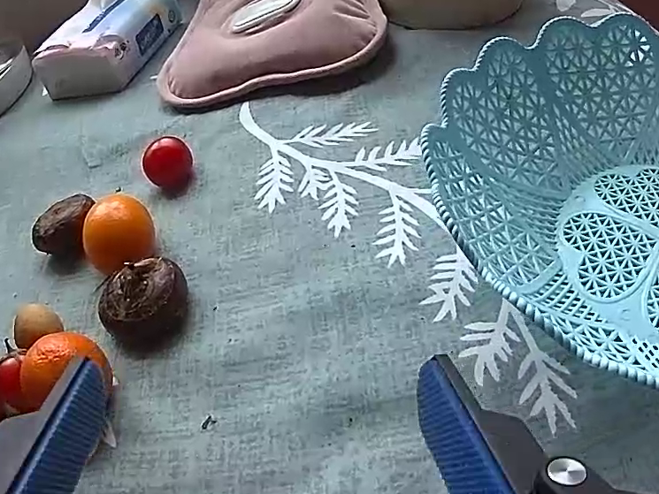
What's the minimum gripper opening that fits around the brown fruit at (x=141, y=299)?
Answer:
0.042 m
Can you estimate how far the cherry tomato at (x=165, y=159) is from the brown fruit at (x=141, y=299)?
Answer:
0.105 m
